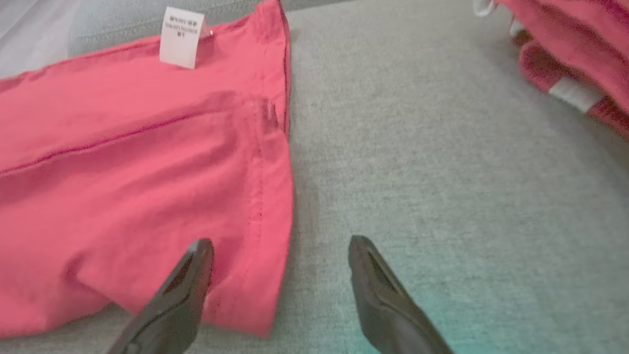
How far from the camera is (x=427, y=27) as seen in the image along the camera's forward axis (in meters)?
0.234

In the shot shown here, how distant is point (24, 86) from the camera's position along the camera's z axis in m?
0.237

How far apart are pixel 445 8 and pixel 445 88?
0.105 m

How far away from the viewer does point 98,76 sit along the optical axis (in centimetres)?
23.1

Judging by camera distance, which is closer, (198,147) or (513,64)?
(198,147)

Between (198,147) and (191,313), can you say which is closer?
(191,313)

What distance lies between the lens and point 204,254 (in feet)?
0.307

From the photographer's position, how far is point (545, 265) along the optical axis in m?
0.115

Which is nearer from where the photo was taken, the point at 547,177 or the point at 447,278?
the point at 447,278

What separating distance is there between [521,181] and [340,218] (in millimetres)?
71

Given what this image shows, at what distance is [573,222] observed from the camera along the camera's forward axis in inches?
4.95

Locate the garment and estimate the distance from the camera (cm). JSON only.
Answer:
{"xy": [77, 173], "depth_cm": 13.7}

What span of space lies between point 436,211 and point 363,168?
34mm

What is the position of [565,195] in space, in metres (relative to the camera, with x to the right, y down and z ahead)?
(0.093, 0.007, 0.134)

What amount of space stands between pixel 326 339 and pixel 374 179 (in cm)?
6.7

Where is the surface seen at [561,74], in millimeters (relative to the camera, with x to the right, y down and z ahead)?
(114, -47, 173)

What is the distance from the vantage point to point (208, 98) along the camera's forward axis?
144 millimetres

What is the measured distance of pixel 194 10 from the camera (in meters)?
0.426
